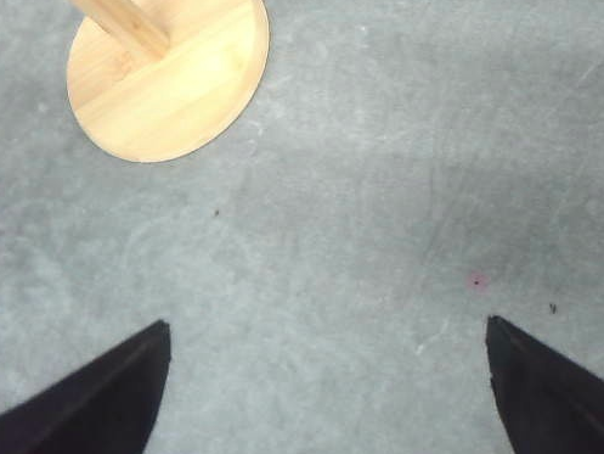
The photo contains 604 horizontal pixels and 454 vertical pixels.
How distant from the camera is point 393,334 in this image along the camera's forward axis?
0.287m

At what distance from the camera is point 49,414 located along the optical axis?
0.087 meters

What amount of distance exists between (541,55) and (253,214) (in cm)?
18.5

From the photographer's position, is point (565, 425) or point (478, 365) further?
point (478, 365)

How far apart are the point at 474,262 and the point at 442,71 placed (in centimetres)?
11.2

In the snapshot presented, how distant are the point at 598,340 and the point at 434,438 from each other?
0.297 ft

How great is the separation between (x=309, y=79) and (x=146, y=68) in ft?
0.361

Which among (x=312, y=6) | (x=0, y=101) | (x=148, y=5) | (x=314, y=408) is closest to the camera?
(x=314, y=408)

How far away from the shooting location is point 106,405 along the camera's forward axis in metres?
0.097

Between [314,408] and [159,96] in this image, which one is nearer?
[314,408]

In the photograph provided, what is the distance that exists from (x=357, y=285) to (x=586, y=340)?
0.373 feet

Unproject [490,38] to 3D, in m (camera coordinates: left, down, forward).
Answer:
(-0.107, -0.107, 0.305)

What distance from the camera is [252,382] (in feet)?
1.008

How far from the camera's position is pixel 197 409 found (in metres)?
0.315

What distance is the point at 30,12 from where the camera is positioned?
1.429 feet

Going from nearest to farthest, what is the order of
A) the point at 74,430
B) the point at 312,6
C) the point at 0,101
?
the point at 74,430, the point at 312,6, the point at 0,101

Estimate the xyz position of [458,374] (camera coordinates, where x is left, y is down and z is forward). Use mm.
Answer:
(-78, 73, 272)

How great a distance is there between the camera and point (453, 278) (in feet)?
0.928

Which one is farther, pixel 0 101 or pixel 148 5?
pixel 0 101

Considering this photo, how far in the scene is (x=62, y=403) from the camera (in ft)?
0.295

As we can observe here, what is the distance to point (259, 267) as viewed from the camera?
1.055 feet

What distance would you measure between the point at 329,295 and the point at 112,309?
0.460ft

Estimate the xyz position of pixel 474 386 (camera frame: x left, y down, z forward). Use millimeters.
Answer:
(-84, 78, 269)
